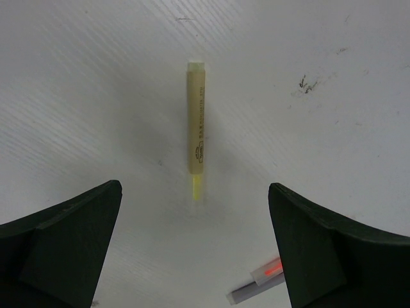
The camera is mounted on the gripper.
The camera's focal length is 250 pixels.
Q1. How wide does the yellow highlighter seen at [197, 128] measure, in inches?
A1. approximately 0.5in

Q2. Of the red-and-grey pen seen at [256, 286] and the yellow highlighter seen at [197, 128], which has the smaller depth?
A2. the yellow highlighter

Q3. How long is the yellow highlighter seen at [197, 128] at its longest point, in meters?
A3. approximately 0.110m

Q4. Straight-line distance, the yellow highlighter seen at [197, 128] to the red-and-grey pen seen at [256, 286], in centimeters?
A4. approximately 19.1cm

